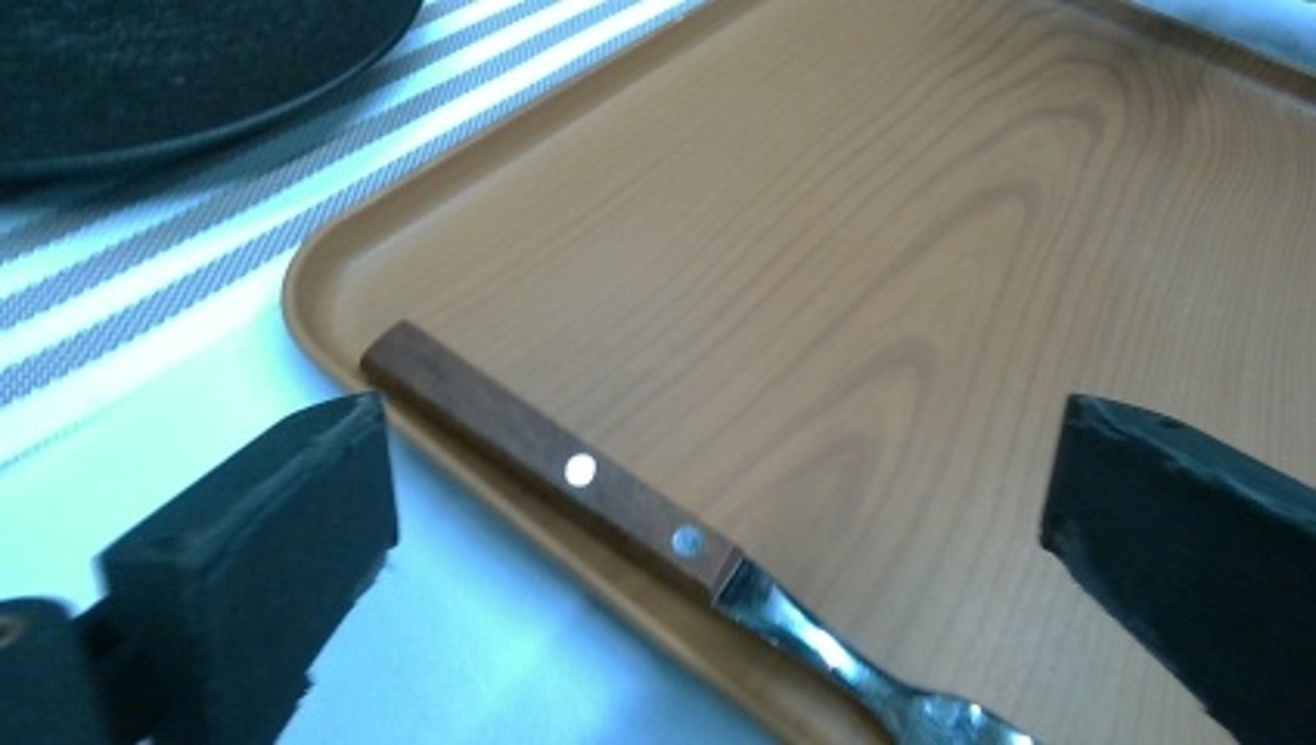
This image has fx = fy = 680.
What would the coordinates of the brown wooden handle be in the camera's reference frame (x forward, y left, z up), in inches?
(6.1, 2.0, -0.1)
